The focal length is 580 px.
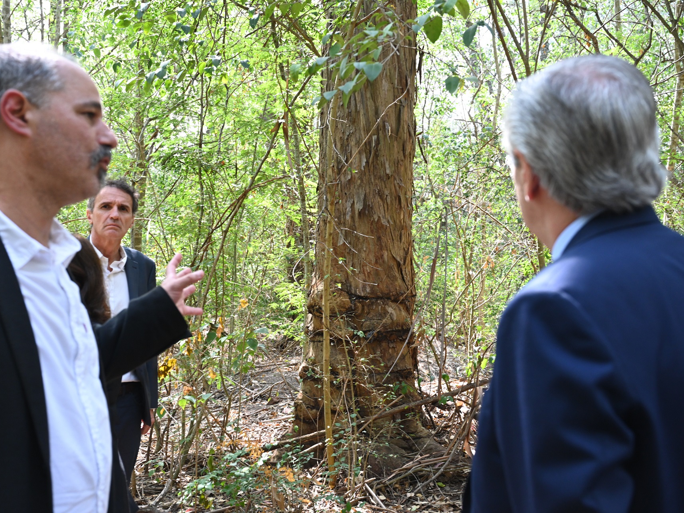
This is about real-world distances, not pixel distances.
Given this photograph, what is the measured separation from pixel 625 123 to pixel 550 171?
0.53ft

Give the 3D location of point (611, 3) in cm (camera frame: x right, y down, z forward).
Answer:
(551, -518, 1203)

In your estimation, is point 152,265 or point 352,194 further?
point 352,194

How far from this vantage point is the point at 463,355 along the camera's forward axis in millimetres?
5111

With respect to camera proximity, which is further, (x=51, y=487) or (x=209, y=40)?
(x=209, y=40)

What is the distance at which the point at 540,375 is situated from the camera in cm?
107

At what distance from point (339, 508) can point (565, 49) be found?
26.7ft

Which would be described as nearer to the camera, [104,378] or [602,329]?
[602,329]

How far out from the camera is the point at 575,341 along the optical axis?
1.06m

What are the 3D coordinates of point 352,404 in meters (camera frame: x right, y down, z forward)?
(0.07, 1.01, 4.02)

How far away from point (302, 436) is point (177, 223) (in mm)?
1916

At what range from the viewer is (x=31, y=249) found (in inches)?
57.6

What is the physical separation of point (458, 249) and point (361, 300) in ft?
7.20

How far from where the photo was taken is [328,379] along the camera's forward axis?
149 inches

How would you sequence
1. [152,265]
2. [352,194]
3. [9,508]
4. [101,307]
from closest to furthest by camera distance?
[9,508] < [101,307] < [152,265] < [352,194]

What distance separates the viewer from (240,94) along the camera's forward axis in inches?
216

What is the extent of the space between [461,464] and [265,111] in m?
3.21

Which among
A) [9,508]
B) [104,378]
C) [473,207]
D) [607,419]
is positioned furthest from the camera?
[473,207]

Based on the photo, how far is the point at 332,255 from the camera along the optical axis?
12.8ft

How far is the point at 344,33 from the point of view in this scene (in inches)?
137

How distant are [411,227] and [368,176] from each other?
54 cm

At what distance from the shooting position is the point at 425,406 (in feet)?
15.8

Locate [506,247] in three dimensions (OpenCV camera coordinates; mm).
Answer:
(1421, -79, 5084)
